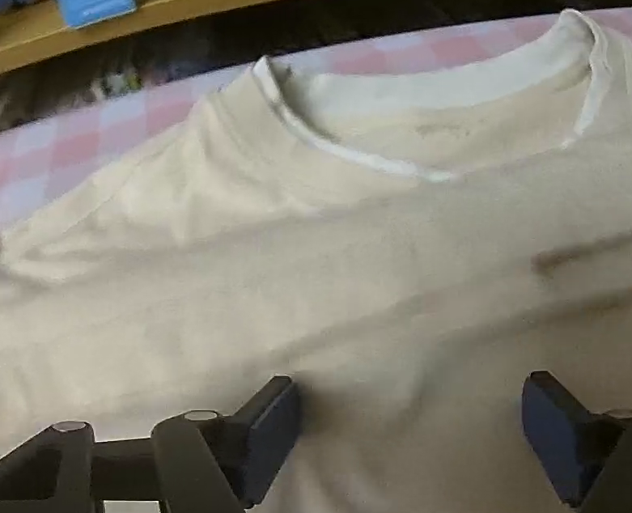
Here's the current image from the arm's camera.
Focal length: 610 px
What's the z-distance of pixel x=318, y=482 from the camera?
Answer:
14.6 centimetres
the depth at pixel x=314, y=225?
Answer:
19.3 centimetres
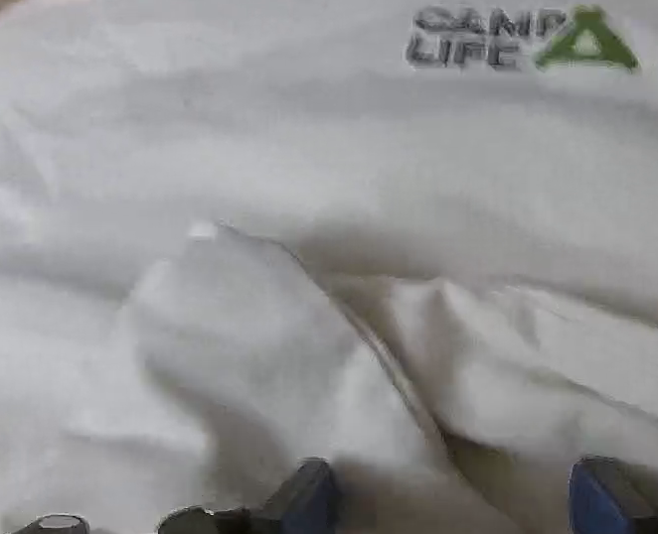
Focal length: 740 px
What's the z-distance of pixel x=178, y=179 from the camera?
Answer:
24.8 centimetres
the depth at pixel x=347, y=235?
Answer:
21.3 centimetres
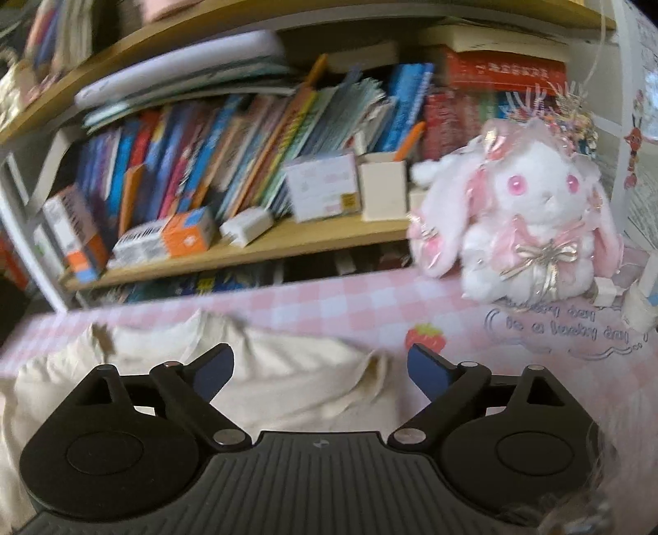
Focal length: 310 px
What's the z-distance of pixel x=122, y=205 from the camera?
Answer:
38.1 centimetres
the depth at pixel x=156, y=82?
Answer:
23.7 centimetres
